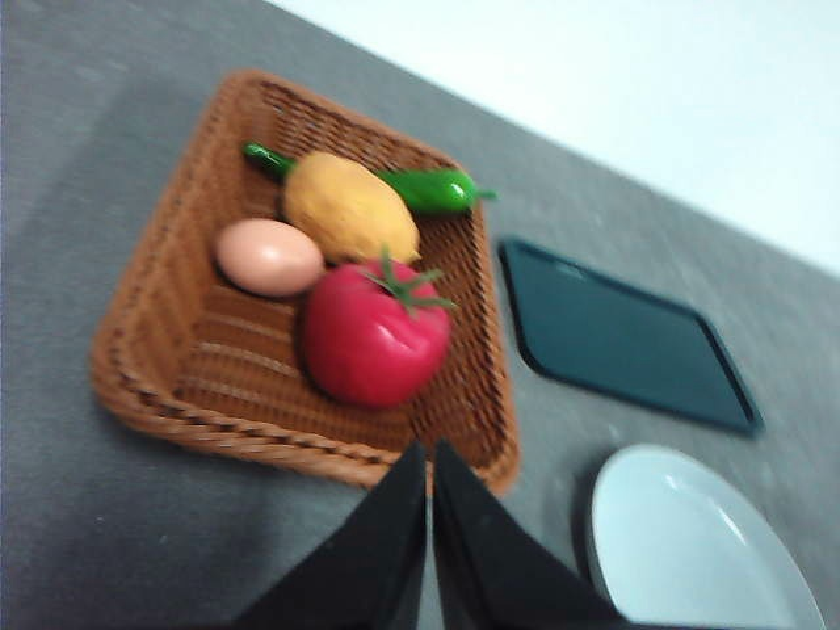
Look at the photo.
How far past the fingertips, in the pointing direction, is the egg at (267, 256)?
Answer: ~211mm
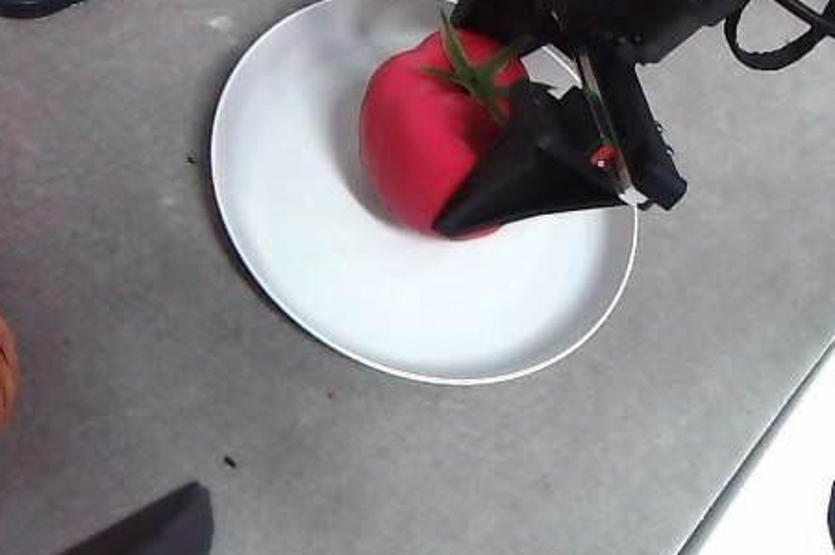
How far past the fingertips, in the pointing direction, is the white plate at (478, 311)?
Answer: ~230mm
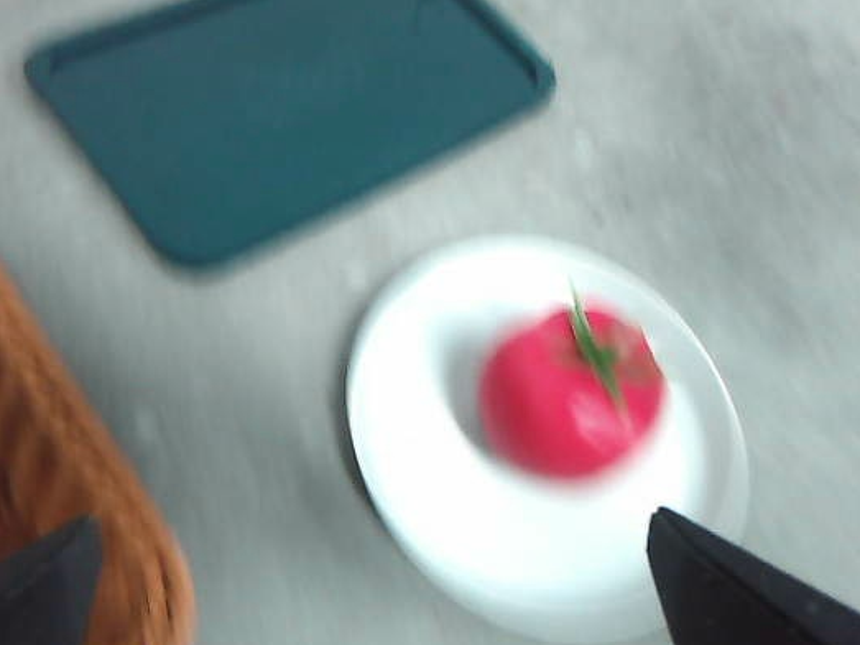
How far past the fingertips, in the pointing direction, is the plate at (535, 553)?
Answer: ~170mm
